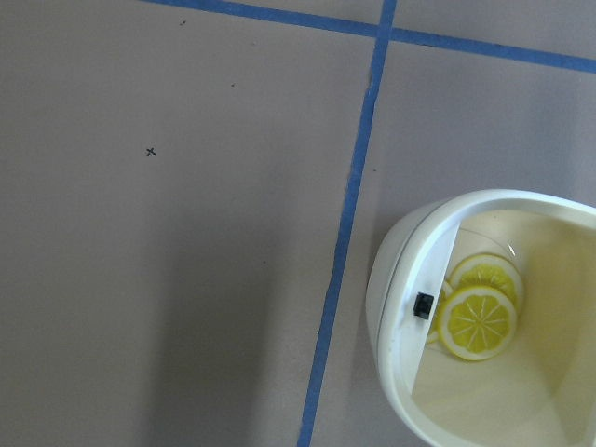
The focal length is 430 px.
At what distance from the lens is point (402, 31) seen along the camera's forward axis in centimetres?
34.2

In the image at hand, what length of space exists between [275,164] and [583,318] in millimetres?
239

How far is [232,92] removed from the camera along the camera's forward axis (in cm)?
35.0

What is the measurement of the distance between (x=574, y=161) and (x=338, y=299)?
214mm

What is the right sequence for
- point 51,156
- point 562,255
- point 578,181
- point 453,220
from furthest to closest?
point 51,156
point 578,181
point 562,255
point 453,220

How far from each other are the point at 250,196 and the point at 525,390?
0.24m

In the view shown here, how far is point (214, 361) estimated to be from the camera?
1.165ft

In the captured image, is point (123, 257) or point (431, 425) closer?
point (431, 425)

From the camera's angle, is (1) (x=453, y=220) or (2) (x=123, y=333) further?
(2) (x=123, y=333)

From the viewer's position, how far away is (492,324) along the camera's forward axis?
0.33 m

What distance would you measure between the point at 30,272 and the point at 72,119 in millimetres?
133

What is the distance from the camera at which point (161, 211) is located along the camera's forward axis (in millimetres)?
355

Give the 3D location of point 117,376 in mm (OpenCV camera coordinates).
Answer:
(-152, 129, 360)

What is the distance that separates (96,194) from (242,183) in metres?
0.12

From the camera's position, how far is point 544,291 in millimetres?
312

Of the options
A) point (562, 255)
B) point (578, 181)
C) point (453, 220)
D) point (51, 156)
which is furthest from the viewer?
point (51, 156)

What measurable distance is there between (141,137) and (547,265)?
0.33 meters

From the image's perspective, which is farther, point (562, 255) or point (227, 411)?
point (227, 411)

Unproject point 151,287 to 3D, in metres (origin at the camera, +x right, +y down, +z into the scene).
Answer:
(-0.123, 0.054, 0.357)

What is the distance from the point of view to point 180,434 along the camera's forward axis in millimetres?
357

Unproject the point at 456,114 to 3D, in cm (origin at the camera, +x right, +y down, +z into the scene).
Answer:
(12.4, -8.5, 34.0)

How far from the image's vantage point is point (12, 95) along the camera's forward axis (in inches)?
14.17

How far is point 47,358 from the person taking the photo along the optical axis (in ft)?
1.19
